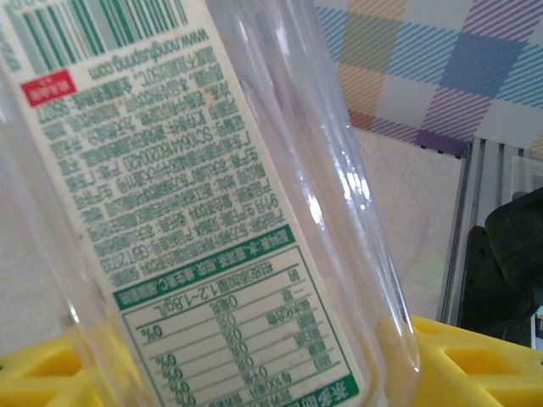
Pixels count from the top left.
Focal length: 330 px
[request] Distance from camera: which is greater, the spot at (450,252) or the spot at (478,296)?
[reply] spot at (450,252)
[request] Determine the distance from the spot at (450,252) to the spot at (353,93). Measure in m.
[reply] 0.349
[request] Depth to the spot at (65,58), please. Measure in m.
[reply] 0.044
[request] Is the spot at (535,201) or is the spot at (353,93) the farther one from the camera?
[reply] spot at (353,93)
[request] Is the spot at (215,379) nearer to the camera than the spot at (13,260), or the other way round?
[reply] spot at (215,379)
